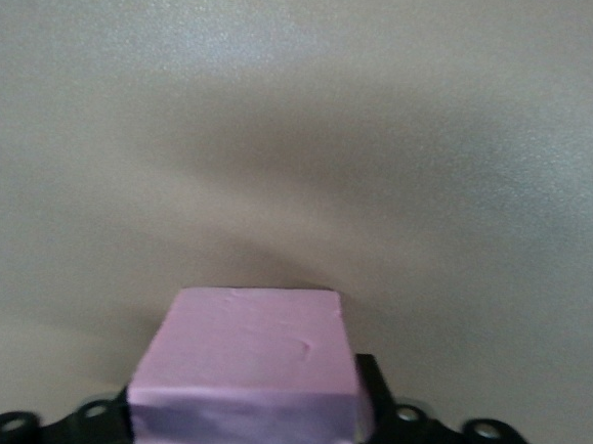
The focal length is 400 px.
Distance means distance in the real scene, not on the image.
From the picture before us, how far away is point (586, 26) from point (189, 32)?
12.7cm

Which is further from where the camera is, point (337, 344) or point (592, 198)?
point (592, 198)

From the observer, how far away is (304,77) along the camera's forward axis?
0.438 ft

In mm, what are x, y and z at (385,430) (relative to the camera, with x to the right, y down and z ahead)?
(23, 54, 101)

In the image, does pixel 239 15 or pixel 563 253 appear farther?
pixel 563 253

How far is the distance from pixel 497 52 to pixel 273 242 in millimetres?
100

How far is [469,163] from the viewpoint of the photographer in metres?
0.143

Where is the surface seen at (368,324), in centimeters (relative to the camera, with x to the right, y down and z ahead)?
(3.0, 4.3, 16.5)

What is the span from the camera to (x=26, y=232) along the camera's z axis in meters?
0.152

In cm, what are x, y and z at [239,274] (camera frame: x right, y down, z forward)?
(-2.3, 2.1, 15.8)

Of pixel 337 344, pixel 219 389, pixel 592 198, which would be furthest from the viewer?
pixel 592 198

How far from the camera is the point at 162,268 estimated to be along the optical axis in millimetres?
157

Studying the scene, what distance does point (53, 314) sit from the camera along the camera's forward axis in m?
0.164

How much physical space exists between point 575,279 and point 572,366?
0.141 feet

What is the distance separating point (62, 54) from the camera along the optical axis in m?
0.131

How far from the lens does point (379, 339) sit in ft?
0.549

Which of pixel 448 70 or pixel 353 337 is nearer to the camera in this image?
pixel 448 70

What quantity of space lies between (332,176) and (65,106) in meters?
0.097

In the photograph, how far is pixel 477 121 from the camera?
0.453ft

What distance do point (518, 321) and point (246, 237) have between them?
117mm

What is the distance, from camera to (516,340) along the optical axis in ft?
0.549

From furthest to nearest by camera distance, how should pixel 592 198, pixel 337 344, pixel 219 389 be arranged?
pixel 592 198, pixel 337 344, pixel 219 389

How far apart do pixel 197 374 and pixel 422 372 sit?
0.106 metres
